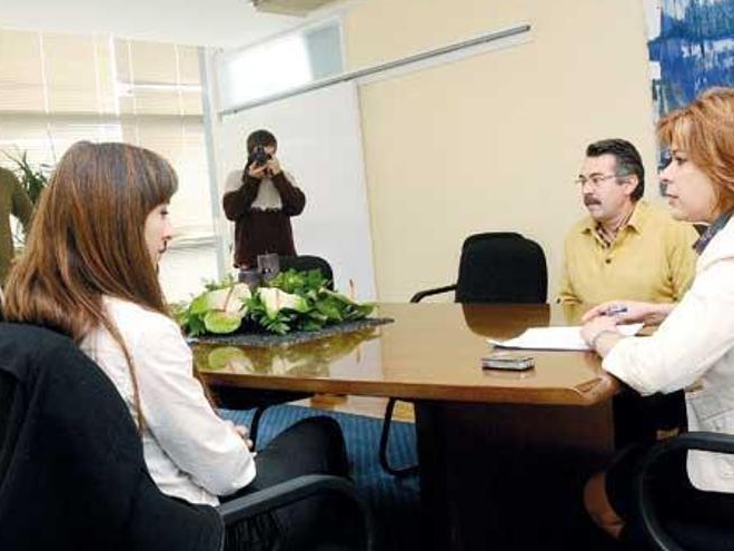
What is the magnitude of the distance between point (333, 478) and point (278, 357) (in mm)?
629

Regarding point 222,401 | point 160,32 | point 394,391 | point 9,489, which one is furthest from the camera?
point 160,32

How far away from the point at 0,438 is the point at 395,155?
4329 millimetres

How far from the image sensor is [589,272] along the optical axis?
2.78 meters

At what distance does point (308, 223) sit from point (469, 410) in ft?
12.8

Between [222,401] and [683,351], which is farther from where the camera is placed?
[222,401]

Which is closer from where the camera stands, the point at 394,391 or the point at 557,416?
the point at 394,391

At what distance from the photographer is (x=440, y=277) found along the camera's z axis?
16.6ft

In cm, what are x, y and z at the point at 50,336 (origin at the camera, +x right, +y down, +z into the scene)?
(-43, 8, 109)

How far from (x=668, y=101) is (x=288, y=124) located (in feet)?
9.39

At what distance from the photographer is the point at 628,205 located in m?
2.81

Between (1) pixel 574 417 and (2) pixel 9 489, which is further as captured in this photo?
(1) pixel 574 417

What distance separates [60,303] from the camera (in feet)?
4.00

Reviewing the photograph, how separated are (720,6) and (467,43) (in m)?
1.43

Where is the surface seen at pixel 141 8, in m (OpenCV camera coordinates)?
(-1.42, -1.68, 5.07)

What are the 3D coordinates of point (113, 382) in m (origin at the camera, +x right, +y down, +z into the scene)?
(-0.37, 0.16, 1.18)

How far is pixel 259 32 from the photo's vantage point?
5964 mm

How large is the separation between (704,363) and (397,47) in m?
4.09

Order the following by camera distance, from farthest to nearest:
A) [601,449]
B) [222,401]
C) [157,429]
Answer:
[222,401] → [601,449] → [157,429]

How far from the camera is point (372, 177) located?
17.8 ft

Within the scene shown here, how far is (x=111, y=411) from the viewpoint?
108 centimetres

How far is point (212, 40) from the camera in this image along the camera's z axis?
6116 mm

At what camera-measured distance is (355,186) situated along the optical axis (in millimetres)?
5480
